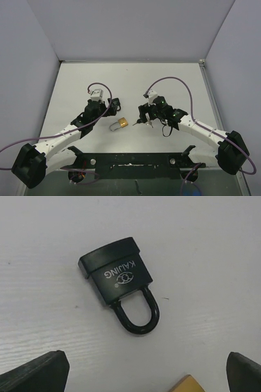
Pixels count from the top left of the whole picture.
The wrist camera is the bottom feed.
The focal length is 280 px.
The straight-line distance between the gripper tips and the black lock seen at (116, 277) is 0.12 m.
